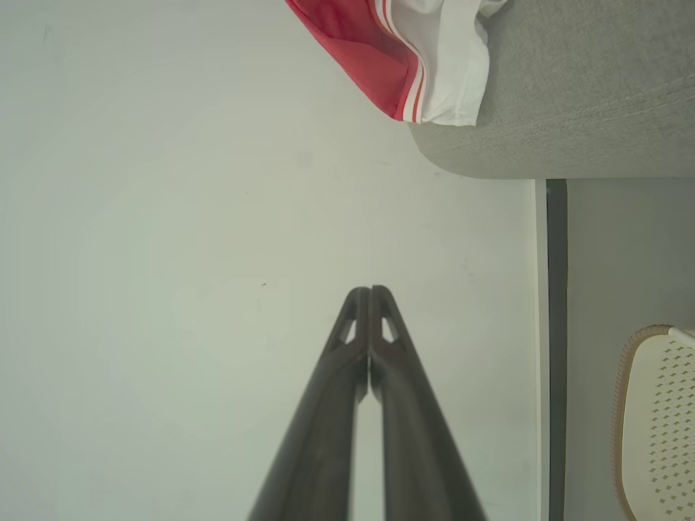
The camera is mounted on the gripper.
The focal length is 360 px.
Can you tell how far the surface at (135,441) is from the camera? Approximately 71.4 cm.
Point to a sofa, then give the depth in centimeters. (642,87), 15.0 cm
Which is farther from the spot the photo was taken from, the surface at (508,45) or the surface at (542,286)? The surface at (542,286).
